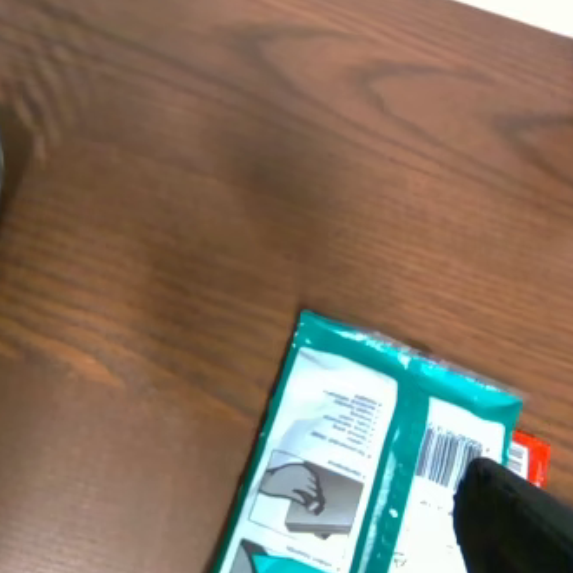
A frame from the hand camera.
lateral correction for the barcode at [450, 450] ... 12.7cm right
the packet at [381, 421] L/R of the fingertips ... Right
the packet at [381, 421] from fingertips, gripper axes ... 8.8cm right / 12.8cm down / 17.5cm forward
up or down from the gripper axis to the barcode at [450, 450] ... Down
